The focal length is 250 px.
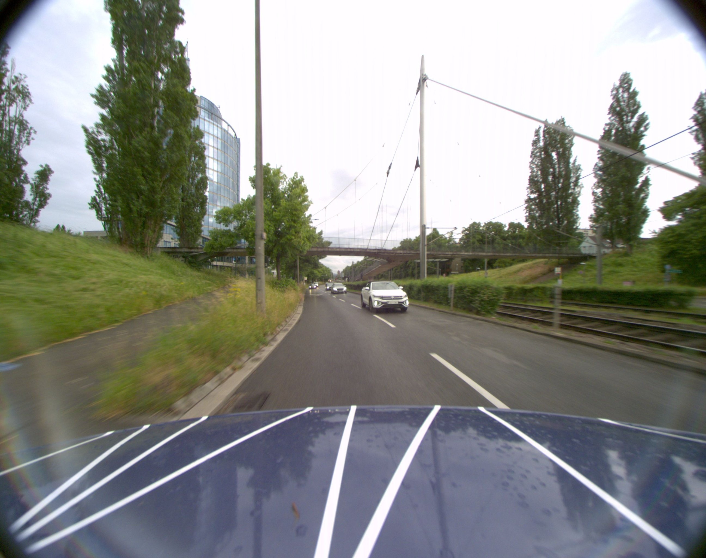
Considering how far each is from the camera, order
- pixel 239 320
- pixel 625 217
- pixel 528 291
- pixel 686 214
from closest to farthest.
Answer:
pixel 239 320
pixel 528 291
pixel 686 214
pixel 625 217

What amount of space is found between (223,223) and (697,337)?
22078 mm

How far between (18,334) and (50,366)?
3.02 feet

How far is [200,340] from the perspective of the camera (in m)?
4.21

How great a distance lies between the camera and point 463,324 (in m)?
8.95

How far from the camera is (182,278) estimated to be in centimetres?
1631

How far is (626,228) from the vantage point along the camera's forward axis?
1432 inches

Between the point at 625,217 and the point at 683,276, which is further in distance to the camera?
the point at 625,217

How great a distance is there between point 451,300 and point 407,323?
3.10m

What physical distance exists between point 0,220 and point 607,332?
147 feet

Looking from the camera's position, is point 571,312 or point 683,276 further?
point 683,276

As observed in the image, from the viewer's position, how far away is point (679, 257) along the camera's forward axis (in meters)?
25.0

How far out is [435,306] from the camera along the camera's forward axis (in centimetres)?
1363

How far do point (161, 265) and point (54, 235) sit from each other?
15.8ft

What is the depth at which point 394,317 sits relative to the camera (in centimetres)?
1080

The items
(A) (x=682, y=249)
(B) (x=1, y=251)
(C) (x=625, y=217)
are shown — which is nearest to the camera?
(B) (x=1, y=251)

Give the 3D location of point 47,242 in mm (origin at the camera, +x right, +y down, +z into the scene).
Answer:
(-14554, -1873, 11765)

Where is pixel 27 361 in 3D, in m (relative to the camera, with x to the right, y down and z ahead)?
(-5.89, 1.44, 4.47)

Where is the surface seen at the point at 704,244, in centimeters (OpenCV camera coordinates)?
(3345, -352, 2366)

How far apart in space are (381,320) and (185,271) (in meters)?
16.0

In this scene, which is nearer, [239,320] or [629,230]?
[239,320]

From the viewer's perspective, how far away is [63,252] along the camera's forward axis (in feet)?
34.8

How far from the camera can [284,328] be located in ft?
25.7
